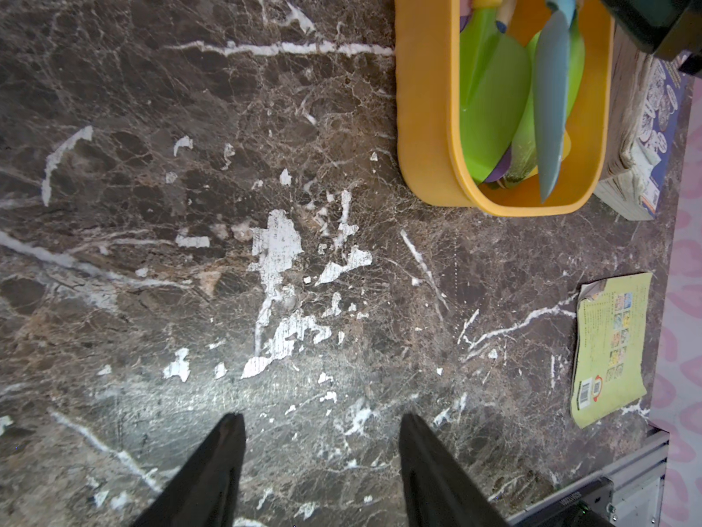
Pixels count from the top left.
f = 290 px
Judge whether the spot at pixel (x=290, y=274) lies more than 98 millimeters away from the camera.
Yes.
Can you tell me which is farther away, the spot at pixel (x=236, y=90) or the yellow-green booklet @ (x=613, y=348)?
yellow-green booklet @ (x=613, y=348)
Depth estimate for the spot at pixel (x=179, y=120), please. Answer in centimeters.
16
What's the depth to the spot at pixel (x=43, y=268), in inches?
5
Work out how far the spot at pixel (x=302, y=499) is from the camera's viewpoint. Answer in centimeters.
22
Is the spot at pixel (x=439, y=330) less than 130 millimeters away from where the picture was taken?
No.
